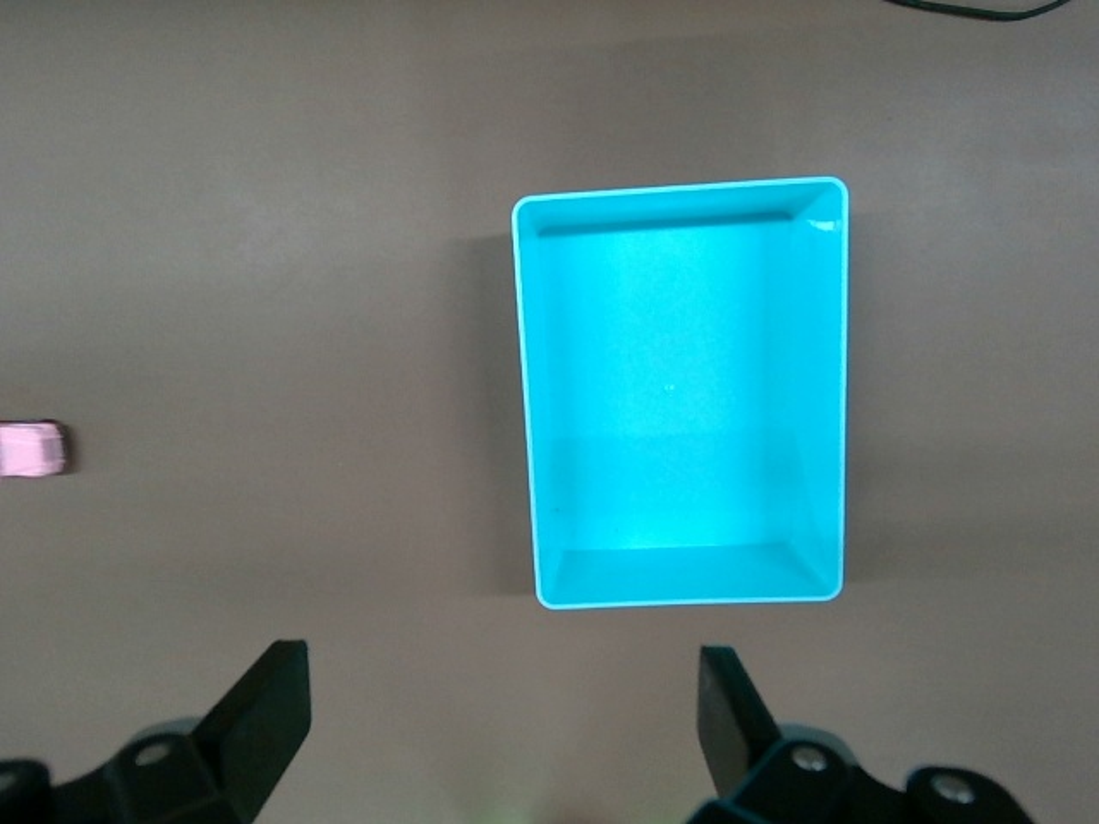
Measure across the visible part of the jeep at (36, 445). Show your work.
Real size ≈ 5.6 cm
Edges: (36, 421), (36, 478)
Size in pixels = 478 - 421 = 57 px
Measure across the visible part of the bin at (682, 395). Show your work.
Real size ≈ 32.9 cm
Edges: (679, 186), (693, 603)
Size in pixels = √((693 - 679)² + (603 - 186)²) = 417 px
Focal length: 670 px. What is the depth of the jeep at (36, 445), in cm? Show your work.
Distance = focal length · real size / size in pixels = 670 · 5.6 / 57 = 65.8 cm
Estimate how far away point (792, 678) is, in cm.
64.9
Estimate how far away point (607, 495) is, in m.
0.630
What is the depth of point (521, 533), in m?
0.640
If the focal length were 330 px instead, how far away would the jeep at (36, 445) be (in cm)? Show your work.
Distance = focal length · real size / size in pixels = 330 · 5.6 / 57 = 32.4 cm
